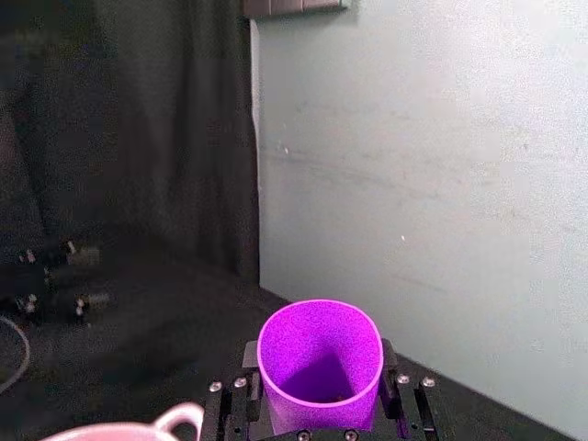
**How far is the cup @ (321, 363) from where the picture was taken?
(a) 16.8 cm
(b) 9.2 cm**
(a)

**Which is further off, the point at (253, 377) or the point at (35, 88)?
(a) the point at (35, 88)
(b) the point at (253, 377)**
(a)

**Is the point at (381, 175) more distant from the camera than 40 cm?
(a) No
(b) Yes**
(b)

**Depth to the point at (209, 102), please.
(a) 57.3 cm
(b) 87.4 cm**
(b)

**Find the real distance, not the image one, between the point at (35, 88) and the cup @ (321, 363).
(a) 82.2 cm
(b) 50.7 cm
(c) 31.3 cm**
(a)

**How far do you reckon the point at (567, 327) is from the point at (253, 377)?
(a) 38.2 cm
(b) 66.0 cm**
(b)

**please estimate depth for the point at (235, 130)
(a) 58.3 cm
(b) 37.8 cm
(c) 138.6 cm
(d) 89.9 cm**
(d)

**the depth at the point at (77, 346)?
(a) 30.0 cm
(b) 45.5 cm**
(b)

